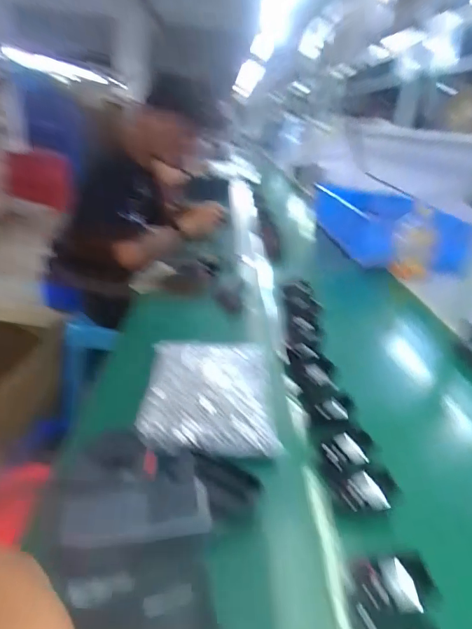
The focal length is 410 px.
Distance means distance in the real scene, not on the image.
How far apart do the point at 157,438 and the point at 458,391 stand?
77.4 cm

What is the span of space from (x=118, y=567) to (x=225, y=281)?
32.72 inches

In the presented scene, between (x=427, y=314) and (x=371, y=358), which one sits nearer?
(x=427, y=314)

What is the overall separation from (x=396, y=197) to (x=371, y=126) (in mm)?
743

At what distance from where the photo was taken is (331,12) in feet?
6.602

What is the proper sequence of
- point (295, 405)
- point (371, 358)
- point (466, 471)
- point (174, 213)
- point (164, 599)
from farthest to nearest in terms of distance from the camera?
point (174, 213)
point (371, 358)
point (466, 471)
point (295, 405)
point (164, 599)

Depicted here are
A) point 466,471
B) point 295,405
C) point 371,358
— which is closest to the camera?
point 295,405

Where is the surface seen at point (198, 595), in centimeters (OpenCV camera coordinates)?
(-3.1, 23.5, 34.3)

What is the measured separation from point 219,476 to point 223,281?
71.3 centimetres

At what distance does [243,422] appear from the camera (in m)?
0.510

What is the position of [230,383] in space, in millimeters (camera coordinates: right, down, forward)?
(-8, 95, 561)

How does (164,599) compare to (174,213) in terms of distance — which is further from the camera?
(174,213)

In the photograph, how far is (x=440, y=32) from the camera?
215.7 centimetres

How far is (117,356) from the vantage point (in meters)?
1.442

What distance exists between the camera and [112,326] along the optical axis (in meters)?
1.398

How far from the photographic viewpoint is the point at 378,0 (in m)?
1.835

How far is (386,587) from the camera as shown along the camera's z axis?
374mm

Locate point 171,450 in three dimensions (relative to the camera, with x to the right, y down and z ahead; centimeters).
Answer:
(-7.7, 16.4, 49.2)

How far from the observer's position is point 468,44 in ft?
7.005

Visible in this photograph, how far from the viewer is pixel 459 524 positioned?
884 millimetres

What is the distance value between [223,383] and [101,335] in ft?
3.163

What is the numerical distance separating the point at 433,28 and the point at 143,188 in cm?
190.4

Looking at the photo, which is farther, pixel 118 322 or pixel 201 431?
pixel 118 322
